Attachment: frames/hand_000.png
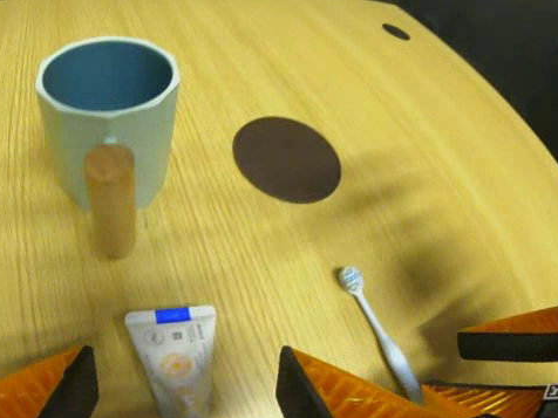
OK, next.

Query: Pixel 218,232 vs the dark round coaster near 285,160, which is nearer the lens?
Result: pixel 218,232
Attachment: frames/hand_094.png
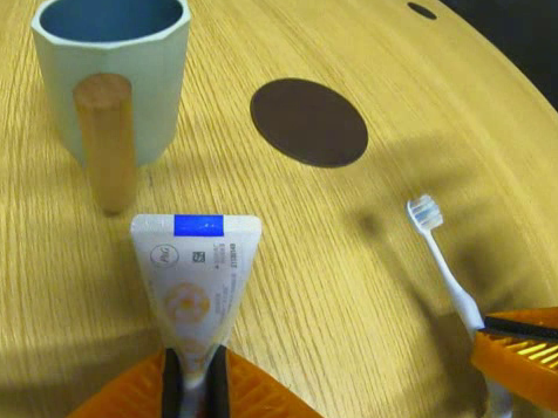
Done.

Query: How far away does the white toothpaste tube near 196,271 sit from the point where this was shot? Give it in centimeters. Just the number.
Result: 12.8
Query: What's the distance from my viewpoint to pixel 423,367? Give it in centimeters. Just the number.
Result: 21.5
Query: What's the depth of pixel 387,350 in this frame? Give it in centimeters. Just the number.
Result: 21.4
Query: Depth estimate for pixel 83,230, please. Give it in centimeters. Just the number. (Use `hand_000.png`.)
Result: 21.3
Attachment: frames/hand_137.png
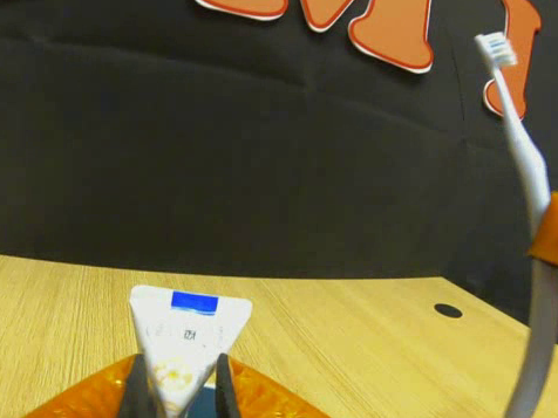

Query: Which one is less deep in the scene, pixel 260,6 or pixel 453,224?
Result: pixel 260,6
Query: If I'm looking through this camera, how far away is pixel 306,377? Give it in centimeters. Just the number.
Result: 36.9
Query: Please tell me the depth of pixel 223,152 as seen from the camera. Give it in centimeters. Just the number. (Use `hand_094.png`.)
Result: 25.2
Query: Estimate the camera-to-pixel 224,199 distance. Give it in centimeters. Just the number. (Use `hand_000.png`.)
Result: 26.0
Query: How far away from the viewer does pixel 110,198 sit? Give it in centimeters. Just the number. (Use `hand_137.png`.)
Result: 48.1
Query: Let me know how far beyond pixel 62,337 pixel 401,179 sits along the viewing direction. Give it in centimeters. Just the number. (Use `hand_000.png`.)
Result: 16.4
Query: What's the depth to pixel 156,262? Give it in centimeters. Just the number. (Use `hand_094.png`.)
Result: 12.5
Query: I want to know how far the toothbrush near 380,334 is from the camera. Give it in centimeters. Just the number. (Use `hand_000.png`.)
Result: 23.3
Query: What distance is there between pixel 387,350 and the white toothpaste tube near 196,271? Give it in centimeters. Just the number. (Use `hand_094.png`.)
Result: 15.1
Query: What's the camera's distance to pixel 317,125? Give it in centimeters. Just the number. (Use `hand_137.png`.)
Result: 54.9
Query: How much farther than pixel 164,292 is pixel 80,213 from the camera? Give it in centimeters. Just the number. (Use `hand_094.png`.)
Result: 7.3
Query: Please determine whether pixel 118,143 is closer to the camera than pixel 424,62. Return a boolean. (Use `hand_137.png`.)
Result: True
